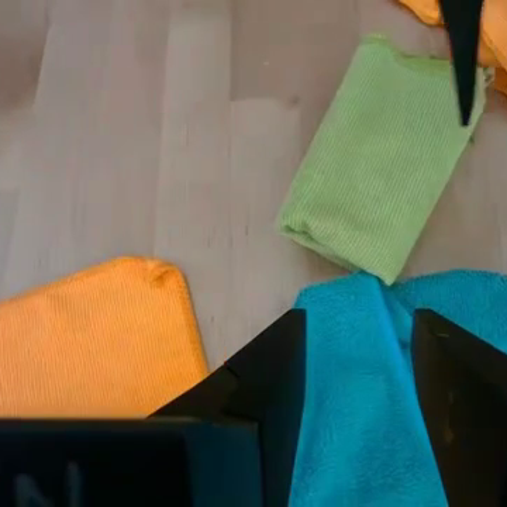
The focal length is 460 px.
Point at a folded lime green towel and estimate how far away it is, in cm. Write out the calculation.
Pixel: (373, 178)
Edge pixels: (320, 126), (444, 187)
Apparent size = √((444 − 320)² + (187 − 126)²) = 138 px
Physical size ≈ 7.9 cm
Depth = focal length × physical size ÷ apparent size = 460 × 7.9 ÷ 138 = 26.3 cm
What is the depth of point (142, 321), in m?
0.263
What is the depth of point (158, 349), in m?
0.257
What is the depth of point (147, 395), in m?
0.248
